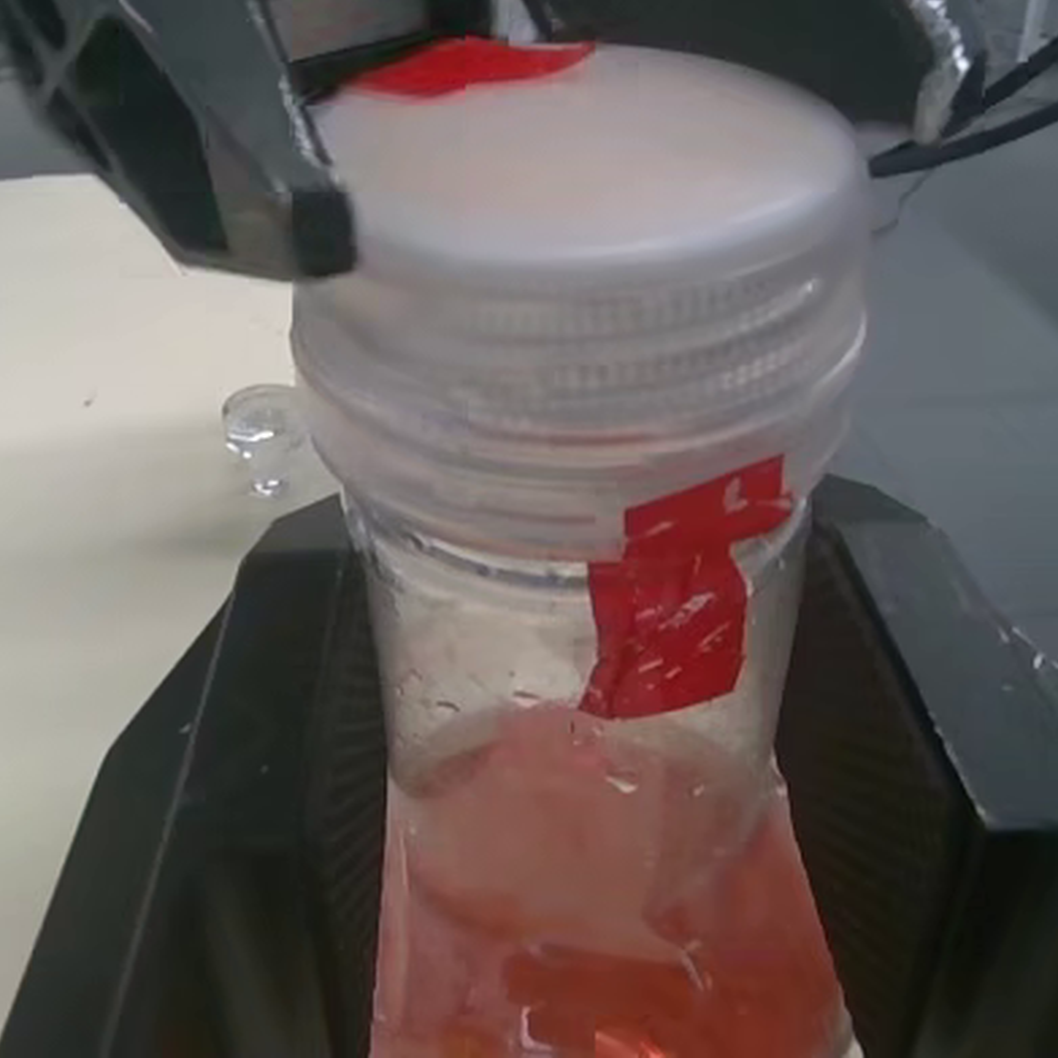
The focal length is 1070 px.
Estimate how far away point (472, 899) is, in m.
0.082
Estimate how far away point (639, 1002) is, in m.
0.083
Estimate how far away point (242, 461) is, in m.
0.370
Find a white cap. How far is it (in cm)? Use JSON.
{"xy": [593, 315], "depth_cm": 5.6}
